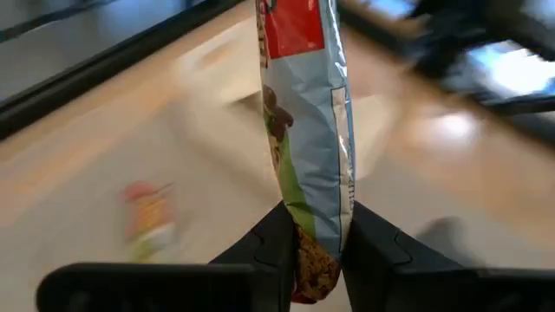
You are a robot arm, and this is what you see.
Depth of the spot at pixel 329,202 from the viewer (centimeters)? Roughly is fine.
8
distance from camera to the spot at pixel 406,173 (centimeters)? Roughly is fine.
37
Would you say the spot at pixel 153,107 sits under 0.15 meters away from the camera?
No.
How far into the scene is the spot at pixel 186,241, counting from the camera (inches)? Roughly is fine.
10
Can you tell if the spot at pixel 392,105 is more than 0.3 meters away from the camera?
Yes.
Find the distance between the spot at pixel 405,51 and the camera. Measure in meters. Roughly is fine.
0.53
